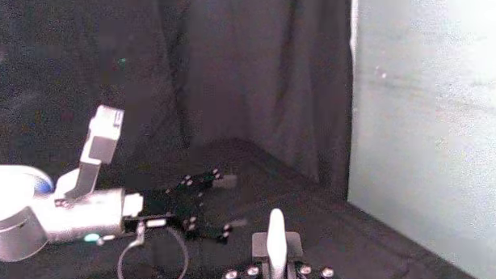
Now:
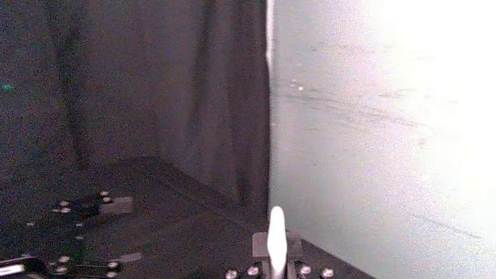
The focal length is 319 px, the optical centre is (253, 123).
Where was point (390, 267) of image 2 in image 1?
[473, 257]
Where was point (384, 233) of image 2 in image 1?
[467, 222]
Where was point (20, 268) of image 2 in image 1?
[163, 222]
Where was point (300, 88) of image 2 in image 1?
[384, 75]
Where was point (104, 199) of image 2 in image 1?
[216, 175]
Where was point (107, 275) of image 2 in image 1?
[223, 234]
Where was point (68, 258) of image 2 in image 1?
[195, 218]
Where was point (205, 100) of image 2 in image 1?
[289, 87]
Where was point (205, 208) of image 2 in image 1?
[291, 186]
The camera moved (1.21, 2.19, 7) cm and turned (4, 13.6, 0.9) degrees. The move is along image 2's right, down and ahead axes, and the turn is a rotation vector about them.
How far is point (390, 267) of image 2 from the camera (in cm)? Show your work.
In image 1: (473, 257)
Lens distortion: small
Corrected for the turn = (473, 257) rotated by (-4, -13.6, -0.9) degrees = (382, 263)
Shift in x = 382 − 390 = -8 px, too small to triangulate
Depth by eye ≈ 73.1 cm
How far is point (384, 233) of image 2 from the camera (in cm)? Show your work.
In image 1: (467, 222)
Lens distortion: small
Corrected for the turn = (467, 222) rotated by (-4, -13.6, -0.9) degrees = (375, 231)
Shift in x = 375 − 384 = -9 px, too small to triangulate
Depth by eye ≈ 72.9 cm
